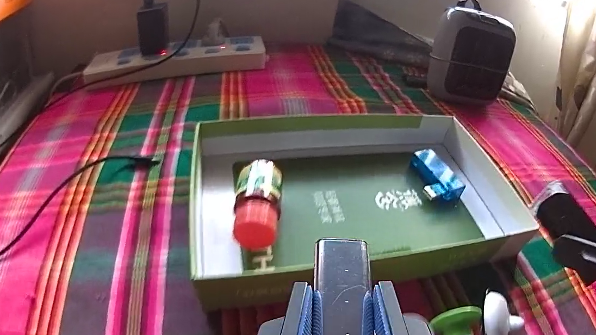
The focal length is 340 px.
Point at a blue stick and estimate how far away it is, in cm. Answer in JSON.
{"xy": [435, 175], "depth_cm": 27.3}
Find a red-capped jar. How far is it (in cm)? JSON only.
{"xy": [258, 200], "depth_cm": 20.1}
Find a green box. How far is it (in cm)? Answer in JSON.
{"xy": [210, 184], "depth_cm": 24.6}
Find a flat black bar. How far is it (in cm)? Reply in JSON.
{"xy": [340, 299], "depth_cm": 11.7}
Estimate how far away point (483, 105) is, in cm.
43.7
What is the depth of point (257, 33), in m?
0.47
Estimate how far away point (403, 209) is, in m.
0.26
